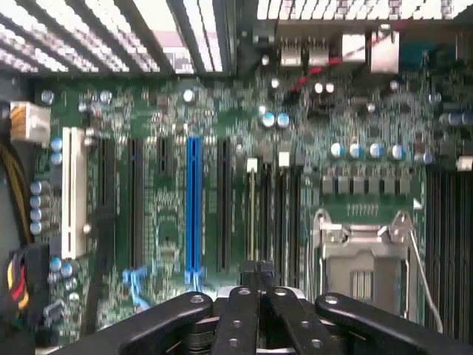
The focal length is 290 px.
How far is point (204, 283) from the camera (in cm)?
20.3
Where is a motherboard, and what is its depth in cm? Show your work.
Pixel: (173, 181)
Edge pixels: (32, 213), (424, 196)
Size in pixels = sqrt((424 - 32)^2 + (213 - 196)^2) = 392 px
Actual size ≈ 27.1 cm
Distance from the camera = focal length * actual size / size in pixels = 290 * 27.1 / 392 = 20.0 cm
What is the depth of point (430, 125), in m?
0.200
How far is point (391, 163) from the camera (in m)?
0.200
